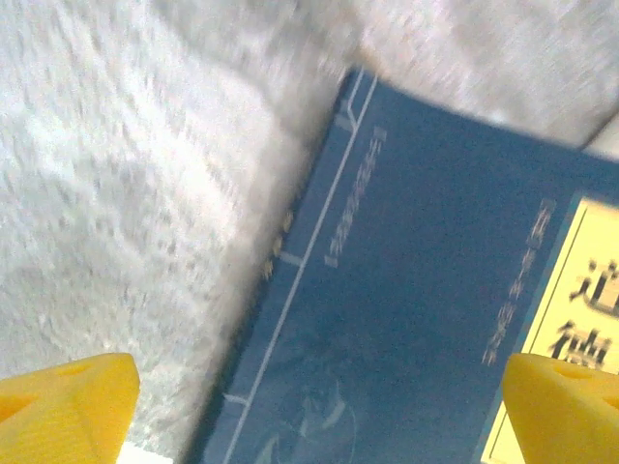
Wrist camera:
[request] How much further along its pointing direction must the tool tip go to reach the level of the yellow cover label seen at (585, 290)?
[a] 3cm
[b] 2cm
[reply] [a]
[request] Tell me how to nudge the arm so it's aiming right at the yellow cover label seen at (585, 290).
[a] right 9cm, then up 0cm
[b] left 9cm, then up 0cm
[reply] [a]
